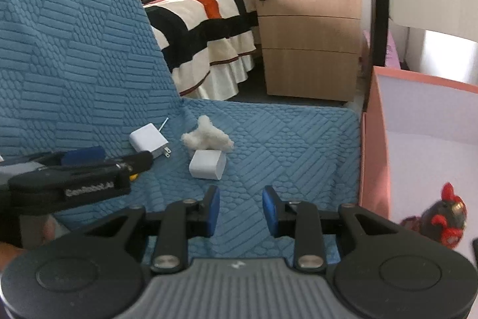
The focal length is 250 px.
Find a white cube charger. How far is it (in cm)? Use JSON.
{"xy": [206, 164], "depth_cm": 34.6}
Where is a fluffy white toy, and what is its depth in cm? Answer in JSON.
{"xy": [206, 137], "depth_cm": 36.8}
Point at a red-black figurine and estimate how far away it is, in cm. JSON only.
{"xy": [443, 222], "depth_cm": 15.2}
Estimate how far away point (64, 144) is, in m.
0.290
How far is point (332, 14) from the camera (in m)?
0.759
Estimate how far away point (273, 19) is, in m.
0.850
